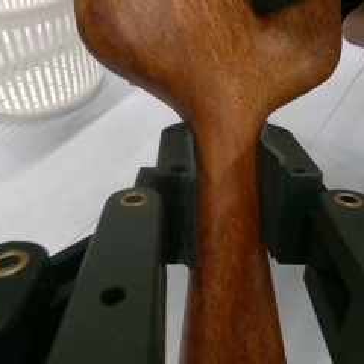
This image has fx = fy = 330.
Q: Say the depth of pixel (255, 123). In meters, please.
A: 0.11 meters
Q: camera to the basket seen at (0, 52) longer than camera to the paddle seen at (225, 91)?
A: Yes
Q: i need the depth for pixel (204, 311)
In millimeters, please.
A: 91 millimeters
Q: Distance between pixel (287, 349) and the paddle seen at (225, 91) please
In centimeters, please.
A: 17 centimeters
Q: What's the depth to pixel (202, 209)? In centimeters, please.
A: 10 centimeters
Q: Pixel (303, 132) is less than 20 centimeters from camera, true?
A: No
